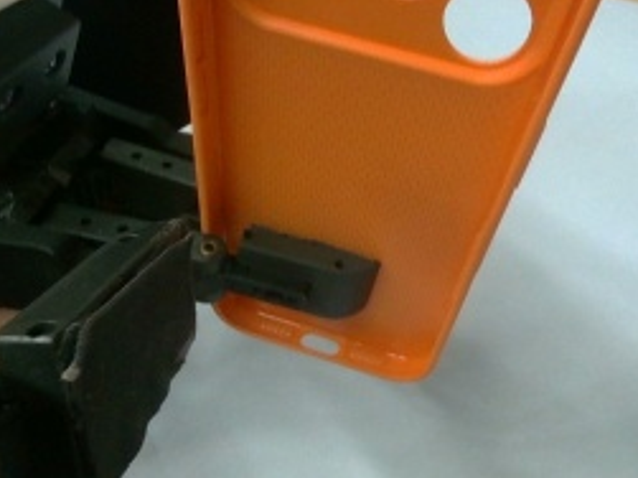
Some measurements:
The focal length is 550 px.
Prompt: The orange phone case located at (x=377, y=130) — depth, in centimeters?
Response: 12.8 centimeters

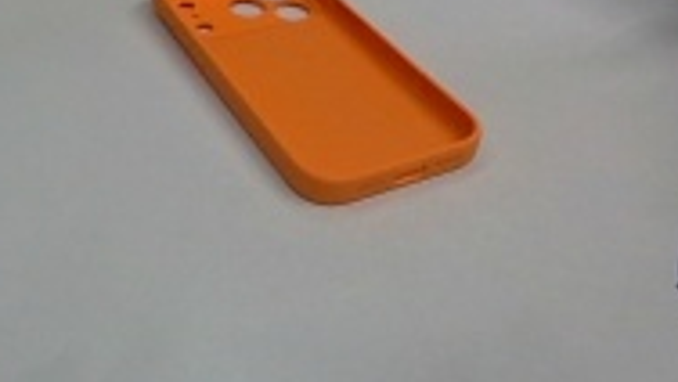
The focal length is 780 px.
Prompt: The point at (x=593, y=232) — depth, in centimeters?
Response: 26.9 centimeters

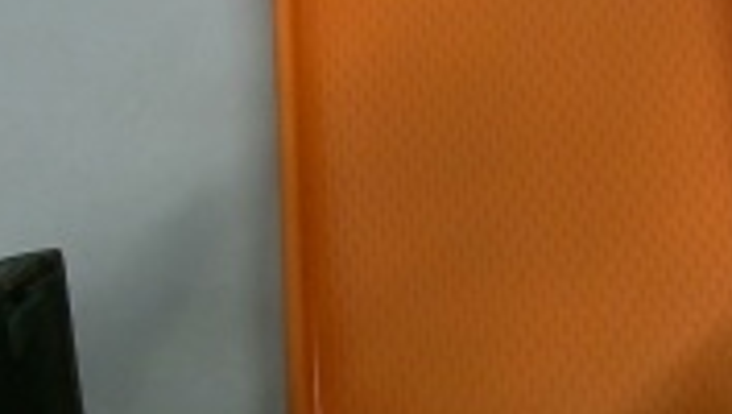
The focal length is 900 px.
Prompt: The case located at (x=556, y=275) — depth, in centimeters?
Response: 13.0 centimeters

